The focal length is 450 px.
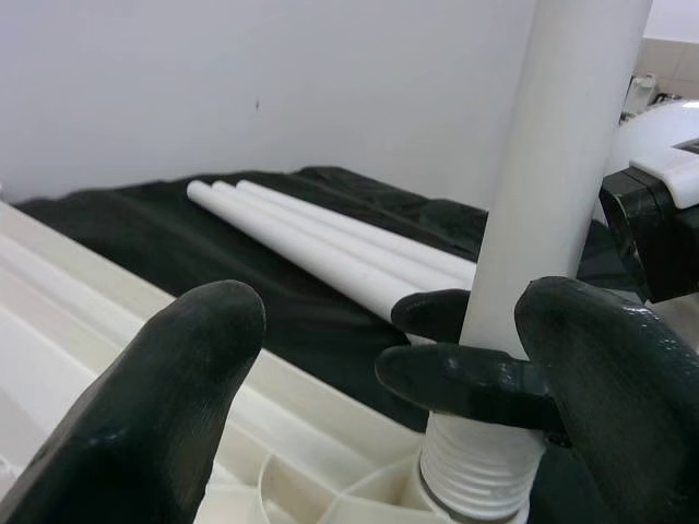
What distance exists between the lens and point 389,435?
9.22 inches

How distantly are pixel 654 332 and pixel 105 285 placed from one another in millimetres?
318

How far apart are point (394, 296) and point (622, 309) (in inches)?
10.58

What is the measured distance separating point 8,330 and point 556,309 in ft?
0.969

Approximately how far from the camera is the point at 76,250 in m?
0.337

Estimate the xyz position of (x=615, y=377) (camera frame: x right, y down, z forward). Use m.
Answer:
(0.040, 0.018, 0.069)

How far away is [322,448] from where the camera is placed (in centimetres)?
22.7

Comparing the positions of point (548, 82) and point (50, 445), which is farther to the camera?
point (548, 82)

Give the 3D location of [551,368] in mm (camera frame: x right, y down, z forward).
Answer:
(38, 21, 87)

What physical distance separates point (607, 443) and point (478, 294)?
0.301ft

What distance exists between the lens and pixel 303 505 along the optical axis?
196mm

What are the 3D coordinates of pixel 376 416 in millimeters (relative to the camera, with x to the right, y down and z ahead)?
(12, 85, 245)

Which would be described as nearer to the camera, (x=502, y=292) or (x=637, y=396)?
(x=637, y=396)

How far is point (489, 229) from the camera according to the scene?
0.156 m

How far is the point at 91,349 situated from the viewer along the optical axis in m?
0.249

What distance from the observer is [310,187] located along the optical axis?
743mm

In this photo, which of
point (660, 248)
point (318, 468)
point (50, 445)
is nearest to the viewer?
point (50, 445)

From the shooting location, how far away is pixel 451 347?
0.154 m

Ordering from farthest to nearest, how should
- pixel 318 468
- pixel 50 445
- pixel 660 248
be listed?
pixel 318 468 → pixel 660 248 → pixel 50 445

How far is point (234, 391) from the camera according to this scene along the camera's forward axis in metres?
0.084

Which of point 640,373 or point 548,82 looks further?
point 548,82

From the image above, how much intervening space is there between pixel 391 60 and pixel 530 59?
807 millimetres

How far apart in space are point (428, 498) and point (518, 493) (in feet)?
0.115
